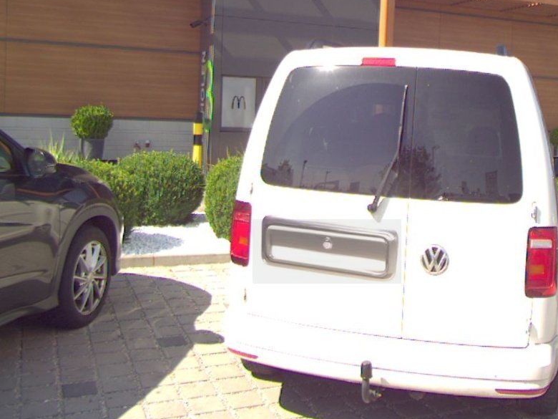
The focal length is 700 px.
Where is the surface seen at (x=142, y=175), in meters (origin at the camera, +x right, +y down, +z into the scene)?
(-1.51, -0.38, 8.10)

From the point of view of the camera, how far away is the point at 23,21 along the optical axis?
43.5ft

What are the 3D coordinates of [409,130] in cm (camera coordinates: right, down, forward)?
(60, -34, 315)

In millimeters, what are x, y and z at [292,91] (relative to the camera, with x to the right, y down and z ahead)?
(78, -613, 3782)

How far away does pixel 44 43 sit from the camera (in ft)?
44.0

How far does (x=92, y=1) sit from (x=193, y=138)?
3.22 meters

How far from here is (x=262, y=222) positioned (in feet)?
11.3

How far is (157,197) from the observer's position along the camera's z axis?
8.16m

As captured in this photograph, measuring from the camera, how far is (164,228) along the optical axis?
7889 mm

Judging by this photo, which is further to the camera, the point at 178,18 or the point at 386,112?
the point at 178,18

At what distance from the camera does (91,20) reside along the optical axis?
13643mm

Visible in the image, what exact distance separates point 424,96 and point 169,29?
1172cm

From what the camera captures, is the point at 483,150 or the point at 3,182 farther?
the point at 3,182

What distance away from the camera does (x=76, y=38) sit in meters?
13.6

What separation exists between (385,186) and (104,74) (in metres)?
11.6

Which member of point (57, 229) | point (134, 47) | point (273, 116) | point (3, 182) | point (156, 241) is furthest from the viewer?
point (134, 47)

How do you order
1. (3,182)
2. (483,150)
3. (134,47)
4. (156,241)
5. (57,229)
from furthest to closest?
1. (134,47)
2. (156,241)
3. (57,229)
4. (3,182)
5. (483,150)

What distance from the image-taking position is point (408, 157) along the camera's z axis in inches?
124

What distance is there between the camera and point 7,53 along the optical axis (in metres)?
13.3

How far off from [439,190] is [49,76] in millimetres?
11817

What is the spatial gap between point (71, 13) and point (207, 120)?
127 inches

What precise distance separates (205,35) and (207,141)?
2.06 metres

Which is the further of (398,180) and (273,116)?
(273,116)
